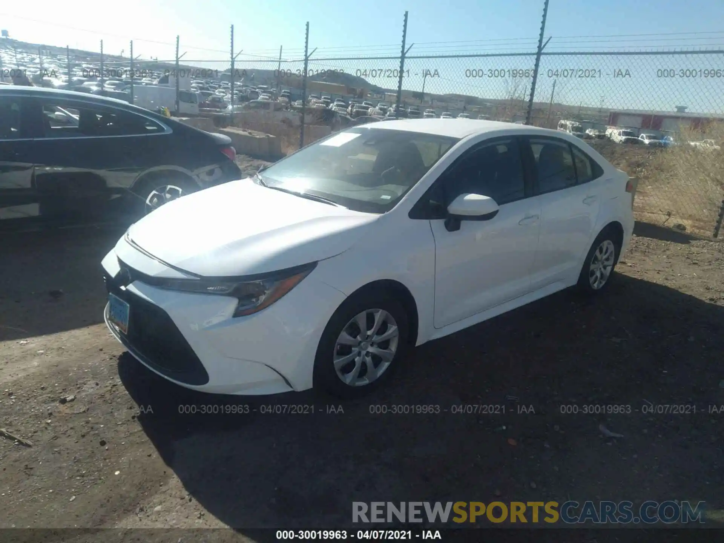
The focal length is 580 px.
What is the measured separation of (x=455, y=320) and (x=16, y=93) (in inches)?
183

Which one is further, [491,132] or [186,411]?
[491,132]

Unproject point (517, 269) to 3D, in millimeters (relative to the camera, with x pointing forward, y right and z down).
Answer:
(4219, 1139, -15)

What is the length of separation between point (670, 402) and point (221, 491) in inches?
112

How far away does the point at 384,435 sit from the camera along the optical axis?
3.15 meters

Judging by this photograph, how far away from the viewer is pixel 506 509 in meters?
2.69

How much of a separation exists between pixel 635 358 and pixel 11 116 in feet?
19.1

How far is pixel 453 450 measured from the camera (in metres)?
3.06

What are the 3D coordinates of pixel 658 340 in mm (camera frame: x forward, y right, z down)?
(4582, 2360, 548)

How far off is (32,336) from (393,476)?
9.25 ft

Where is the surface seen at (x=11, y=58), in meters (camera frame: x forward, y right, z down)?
(39.19, -23.83, -14.51)

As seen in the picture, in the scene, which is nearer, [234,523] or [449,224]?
[234,523]

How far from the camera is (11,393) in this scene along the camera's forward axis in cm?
335

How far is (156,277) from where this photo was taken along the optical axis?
10.0ft

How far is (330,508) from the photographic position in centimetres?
262

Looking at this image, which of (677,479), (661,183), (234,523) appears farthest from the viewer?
(661,183)

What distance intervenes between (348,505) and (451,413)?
1002 millimetres

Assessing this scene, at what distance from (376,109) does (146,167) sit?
27.4 m

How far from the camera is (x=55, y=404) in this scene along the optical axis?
3.29 meters

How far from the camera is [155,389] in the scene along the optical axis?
347 cm

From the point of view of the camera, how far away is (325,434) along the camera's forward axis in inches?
123

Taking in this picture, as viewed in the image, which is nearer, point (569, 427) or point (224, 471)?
point (224, 471)

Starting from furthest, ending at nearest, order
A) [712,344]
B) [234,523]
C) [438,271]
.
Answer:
[712,344], [438,271], [234,523]
